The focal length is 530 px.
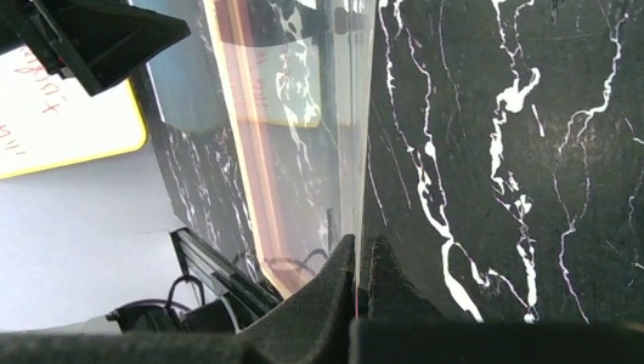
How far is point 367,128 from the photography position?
271mm

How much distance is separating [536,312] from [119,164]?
2.652 ft

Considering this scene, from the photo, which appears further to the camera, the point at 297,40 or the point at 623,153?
the point at 297,40

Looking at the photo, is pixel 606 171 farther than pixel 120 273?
No

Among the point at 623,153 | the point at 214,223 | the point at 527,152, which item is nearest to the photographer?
the point at 623,153

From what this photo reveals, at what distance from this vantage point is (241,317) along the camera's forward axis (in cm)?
65.0

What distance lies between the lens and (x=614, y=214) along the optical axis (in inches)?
6.00

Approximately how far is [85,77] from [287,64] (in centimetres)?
14.5

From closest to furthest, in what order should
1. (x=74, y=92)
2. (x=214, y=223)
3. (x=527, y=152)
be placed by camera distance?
(x=527, y=152) < (x=214, y=223) < (x=74, y=92)

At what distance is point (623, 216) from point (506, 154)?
0.161 ft

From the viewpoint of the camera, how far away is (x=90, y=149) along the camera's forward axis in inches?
30.27

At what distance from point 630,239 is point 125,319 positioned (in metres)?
0.569

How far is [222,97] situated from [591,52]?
346 millimetres

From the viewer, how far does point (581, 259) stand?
169 mm

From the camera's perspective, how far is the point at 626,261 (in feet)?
0.502

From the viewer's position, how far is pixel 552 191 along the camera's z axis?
0.172 meters

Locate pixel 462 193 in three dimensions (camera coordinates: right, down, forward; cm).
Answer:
(5.9, 0.5, 21.6)

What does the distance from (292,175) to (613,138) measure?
25.4cm

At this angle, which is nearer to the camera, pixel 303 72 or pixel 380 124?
pixel 380 124

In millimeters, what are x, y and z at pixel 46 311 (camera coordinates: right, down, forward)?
(-427, 203, 882)

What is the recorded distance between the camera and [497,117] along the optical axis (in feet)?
0.607

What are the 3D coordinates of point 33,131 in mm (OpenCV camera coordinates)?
(-391, -69, 776)

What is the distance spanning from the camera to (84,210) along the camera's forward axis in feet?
2.895
